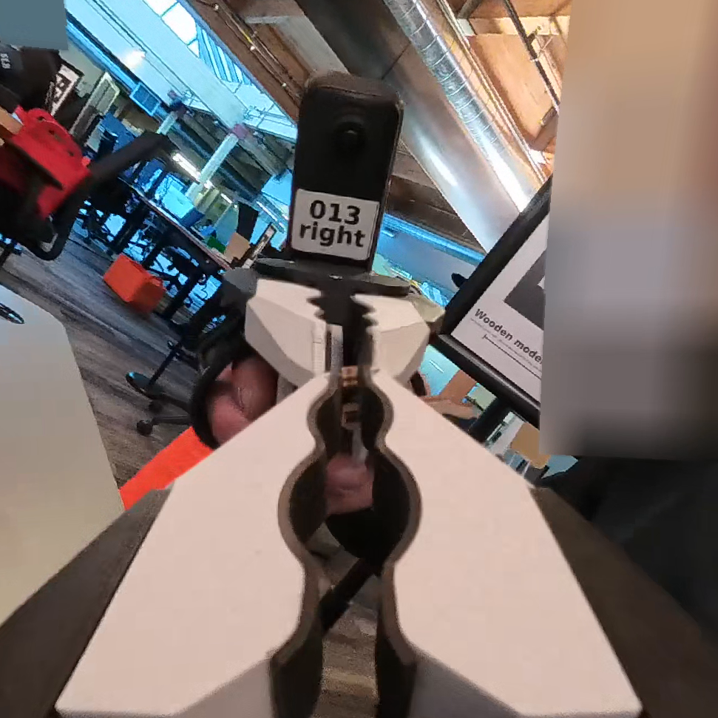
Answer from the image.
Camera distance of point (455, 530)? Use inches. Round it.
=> roughly 3 in
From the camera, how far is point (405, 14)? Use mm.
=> roughly 4028 mm
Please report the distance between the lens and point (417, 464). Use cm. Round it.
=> roughly 10 cm
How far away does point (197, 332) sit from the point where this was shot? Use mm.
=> roughly 4601 mm
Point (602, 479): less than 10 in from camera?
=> no
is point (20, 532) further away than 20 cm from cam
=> yes
